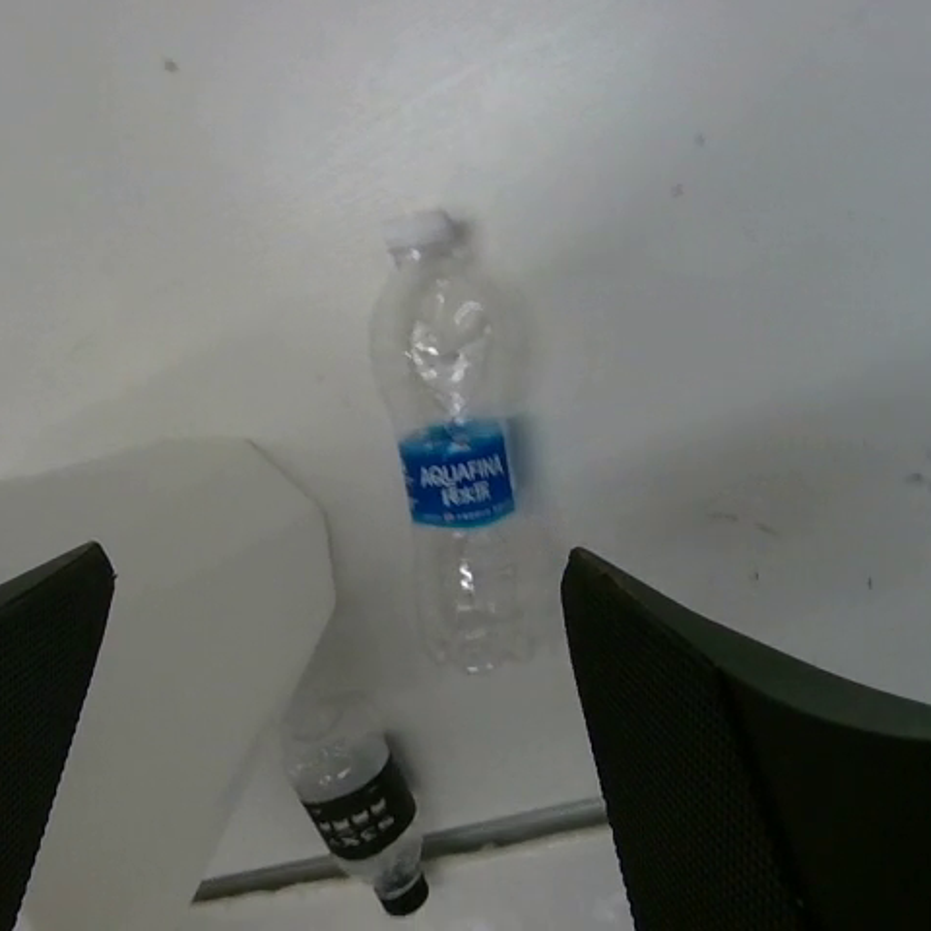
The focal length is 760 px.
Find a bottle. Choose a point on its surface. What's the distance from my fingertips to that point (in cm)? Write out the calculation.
Where the fingertips would meet: at (334, 561), depth ≈ 14.9 cm
Bottle: at (348, 780), depth ≈ 44.0 cm
Ahead = object depth − fingertip depth = 44.0 − 14.9 = 29.1 cm
Right of the fingertips ≈ -0.5 cm
Down from the fingertips ≈ 16.0 cm
Straight-line distance = √(ahead² + right² + down²) = √(29.1² + (-0.5)² + 16.0²) = 33.2 cm
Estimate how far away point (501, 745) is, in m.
0.462
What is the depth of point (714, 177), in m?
0.341
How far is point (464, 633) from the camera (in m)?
0.446
